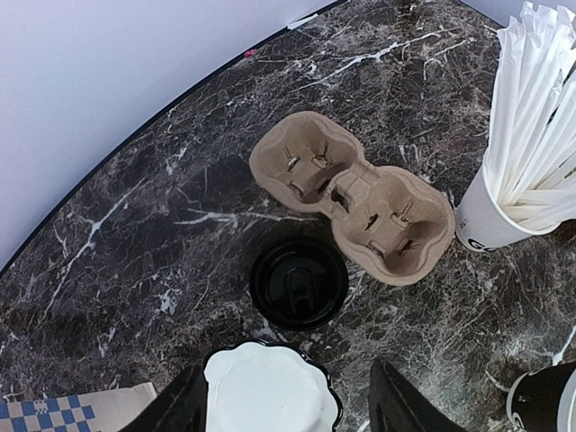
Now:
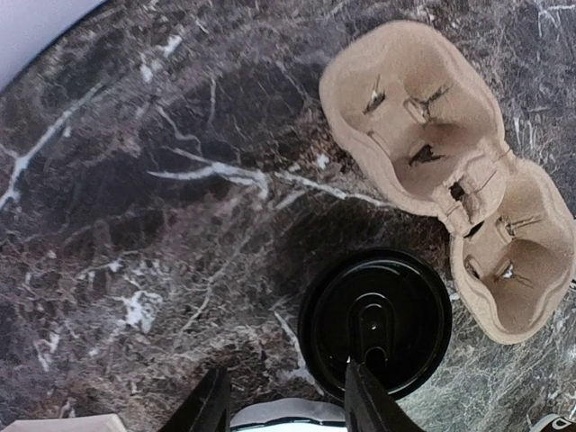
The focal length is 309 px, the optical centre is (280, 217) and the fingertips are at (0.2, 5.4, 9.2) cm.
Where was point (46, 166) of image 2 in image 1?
[113, 226]
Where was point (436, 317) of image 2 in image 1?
[337, 273]
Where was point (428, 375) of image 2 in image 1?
[338, 309]
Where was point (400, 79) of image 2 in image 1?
[308, 146]
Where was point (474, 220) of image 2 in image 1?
[350, 210]
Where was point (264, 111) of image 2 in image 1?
[233, 181]
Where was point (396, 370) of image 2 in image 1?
[317, 307]
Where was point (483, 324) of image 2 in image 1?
[369, 270]
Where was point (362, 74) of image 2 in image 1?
[272, 149]
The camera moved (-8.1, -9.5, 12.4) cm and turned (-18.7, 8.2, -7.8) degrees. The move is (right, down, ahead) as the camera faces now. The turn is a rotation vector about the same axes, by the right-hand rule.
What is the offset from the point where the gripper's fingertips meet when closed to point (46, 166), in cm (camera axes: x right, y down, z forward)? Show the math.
Match in image 1: (113, 226)
Lens distortion: too large to triangulate
Depth ≈ 19.3 cm
Right of the camera ≈ -18.5 cm
Down from the camera ≈ -4.0 cm
Offset = (right, down, depth) - fingertips = (-18.5, -4.0, 19.3) - (0.2, 5.4, 9.2) = (-18.7, -9.4, 10.1) cm
Is that point where the fingertips would close? no
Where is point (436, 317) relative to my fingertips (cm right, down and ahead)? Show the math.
Match in image 1: (337, 273)
Lens distortion: too large to triangulate
Depth ≈ 15.9 cm
Right of the camera ≈ 9.2 cm
Down from the camera ≈ 5.9 cm
Offset = (right, down, depth) - fingertips = (9.2, 5.9, 15.9) - (0.2, 5.4, 9.2) = (9.0, 0.5, 6.7) cm
Is that point where the fingertips would close? no
